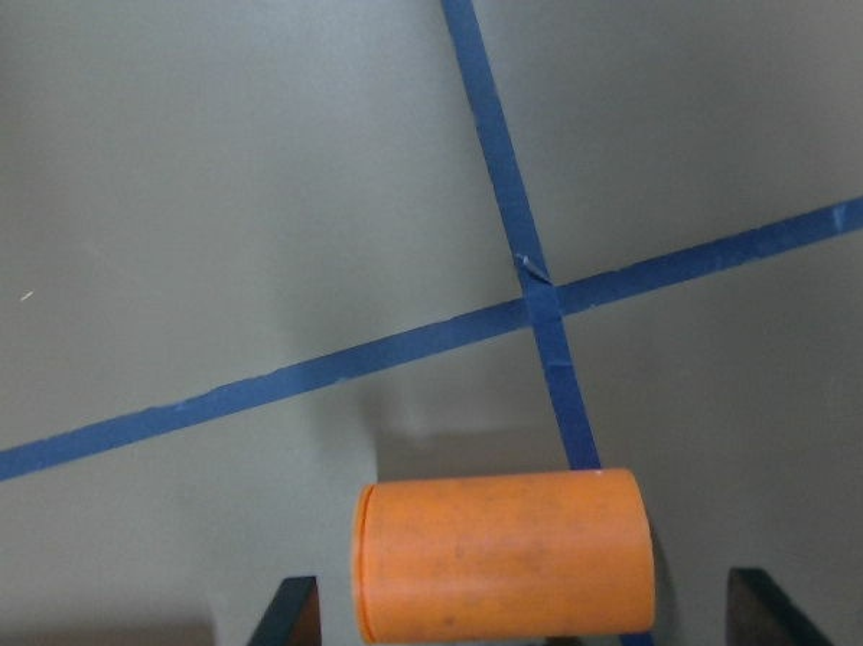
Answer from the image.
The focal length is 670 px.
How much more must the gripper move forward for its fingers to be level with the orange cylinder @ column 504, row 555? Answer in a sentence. Counting only the direction the gripper points, the orange cylinder @ column 504, row 555 is ahead of the jaw tips by 0.8 in.
